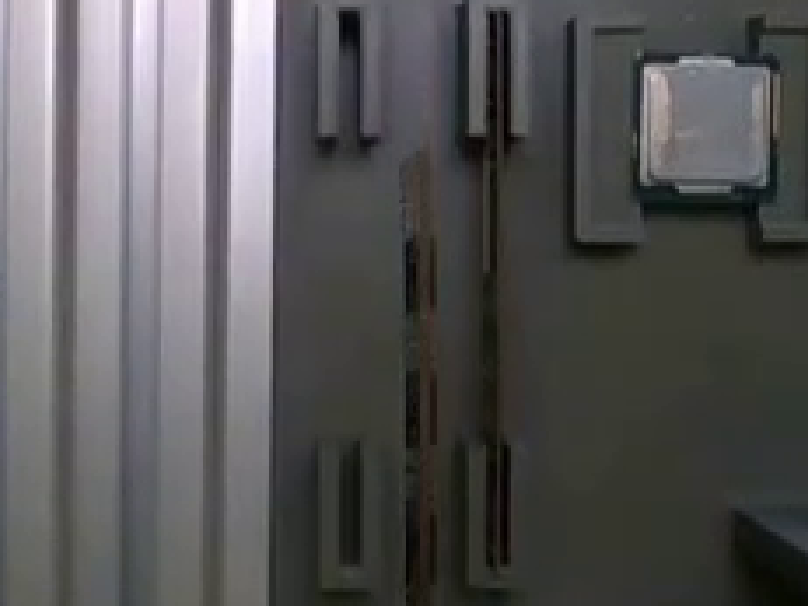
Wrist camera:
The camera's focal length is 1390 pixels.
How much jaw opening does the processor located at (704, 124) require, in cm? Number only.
3.3

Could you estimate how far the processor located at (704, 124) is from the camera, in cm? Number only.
34.2

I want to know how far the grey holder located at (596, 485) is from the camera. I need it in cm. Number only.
35.7

